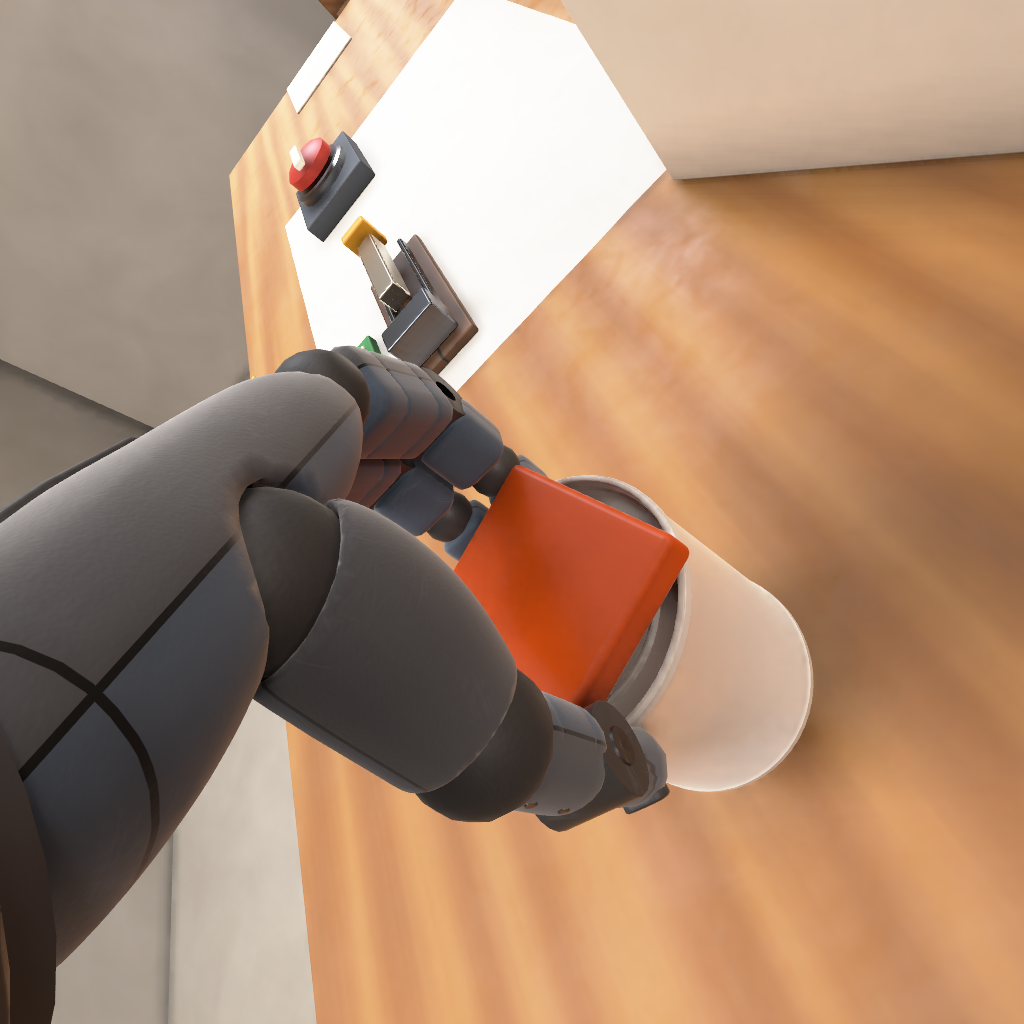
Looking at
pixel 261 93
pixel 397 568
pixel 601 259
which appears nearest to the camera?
pixel 397 568

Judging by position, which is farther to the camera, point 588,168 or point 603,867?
point 588,168

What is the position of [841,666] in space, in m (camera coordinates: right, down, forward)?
(0.111, 0.052, 0.209)

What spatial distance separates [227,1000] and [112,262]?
8.249 ft

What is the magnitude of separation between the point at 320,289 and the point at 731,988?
65.3cm

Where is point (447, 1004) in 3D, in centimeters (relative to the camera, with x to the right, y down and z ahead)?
(-2.6, 20.2, 25.6)

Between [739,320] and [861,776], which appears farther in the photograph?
[739,320]

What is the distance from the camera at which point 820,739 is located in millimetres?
205

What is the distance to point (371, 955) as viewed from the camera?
29.0 centimetres

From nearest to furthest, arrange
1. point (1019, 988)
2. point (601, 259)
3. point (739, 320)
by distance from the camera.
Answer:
point (1019, 988), point (739, 320), point (601, 259)

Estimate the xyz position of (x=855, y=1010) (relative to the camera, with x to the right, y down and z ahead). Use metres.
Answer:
(0.097, 0.140, 0.175)

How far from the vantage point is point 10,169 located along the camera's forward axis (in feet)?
7.10

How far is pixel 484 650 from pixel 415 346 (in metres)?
0.38

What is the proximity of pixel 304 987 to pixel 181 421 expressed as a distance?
1.62 meters

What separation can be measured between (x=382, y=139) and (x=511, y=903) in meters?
0.74

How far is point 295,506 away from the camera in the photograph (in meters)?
0.07

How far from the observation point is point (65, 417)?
267.9 centimetres

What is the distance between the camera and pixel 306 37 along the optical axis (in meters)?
2.20

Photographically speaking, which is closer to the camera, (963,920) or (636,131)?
(963,920)

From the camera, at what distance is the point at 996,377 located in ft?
0.69

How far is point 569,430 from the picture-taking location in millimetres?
335

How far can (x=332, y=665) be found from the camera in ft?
0.23

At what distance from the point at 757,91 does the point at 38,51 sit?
106.24 inches
